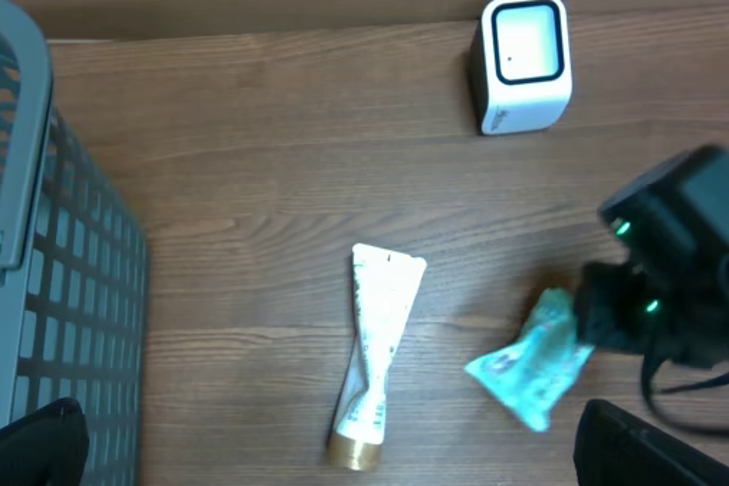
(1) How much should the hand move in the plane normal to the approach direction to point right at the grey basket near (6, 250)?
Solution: The in-plane displacement from the gripper axis to the grey basket near (6, 250) amounts to 155 mm left and 24 mm down.
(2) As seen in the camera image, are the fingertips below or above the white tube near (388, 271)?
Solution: The fingertips appear below the white tube near (388, 271) in the camera image.
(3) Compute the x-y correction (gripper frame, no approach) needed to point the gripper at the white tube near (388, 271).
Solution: Aligning the claw with the white tube near (388, 271) in the gripper frame takes 66 mm right and 145 mm down.
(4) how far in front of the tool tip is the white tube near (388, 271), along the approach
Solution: Measured along the approach axis, the fingertips are short of the white tube near (388, 271) by 348 mm.
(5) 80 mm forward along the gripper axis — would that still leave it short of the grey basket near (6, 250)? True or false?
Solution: True
